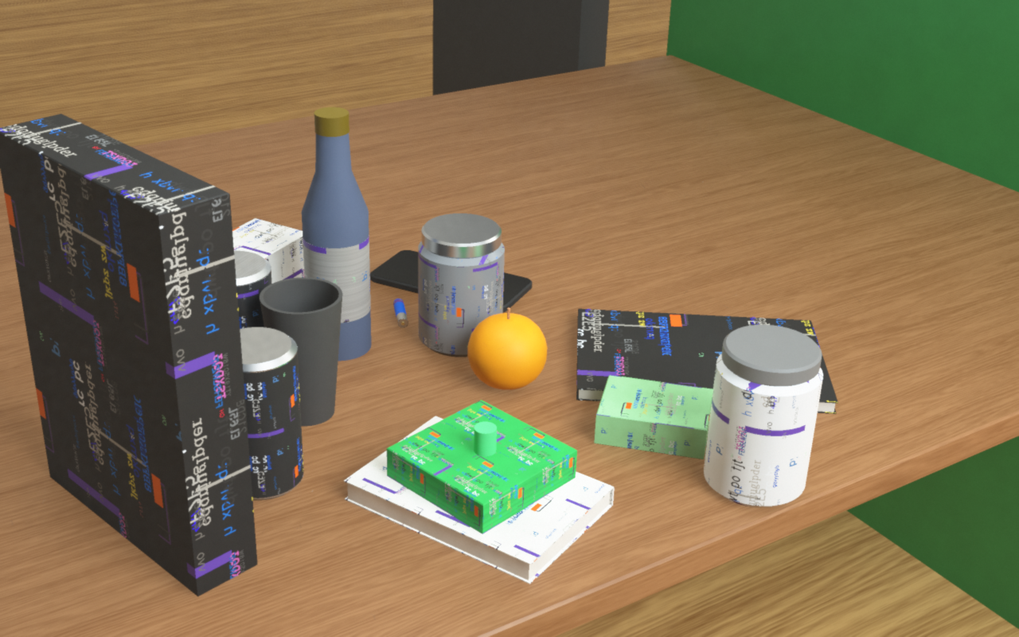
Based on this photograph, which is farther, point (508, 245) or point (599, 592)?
point (508, 245)

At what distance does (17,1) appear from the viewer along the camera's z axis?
4660 millimetres

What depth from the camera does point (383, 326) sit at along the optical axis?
1.272 metres

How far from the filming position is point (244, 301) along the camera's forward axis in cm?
108.6

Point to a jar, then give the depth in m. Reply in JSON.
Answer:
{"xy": [458, 279], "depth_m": 1.177}

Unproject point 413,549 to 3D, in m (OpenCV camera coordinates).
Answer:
(-0.071, 0.171, 0.961)

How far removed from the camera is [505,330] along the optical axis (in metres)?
1.138

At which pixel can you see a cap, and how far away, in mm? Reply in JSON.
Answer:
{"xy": [485, 439], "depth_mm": 985}

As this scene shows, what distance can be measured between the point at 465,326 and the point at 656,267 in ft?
0.974

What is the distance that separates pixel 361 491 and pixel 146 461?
177 millimetres

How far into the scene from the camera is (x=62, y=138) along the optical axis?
882 mm

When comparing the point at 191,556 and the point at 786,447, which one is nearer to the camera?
the point at 191,556

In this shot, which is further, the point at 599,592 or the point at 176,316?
the point at 599,592

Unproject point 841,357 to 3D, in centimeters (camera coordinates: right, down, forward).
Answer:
(31.9, 3.7, 124.4)

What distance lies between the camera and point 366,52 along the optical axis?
4.221 m

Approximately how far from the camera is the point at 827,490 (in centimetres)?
104.6

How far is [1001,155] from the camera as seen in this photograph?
165.0cm

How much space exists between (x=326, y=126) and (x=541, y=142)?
668 millimetres

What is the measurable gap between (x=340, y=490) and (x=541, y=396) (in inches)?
8.76
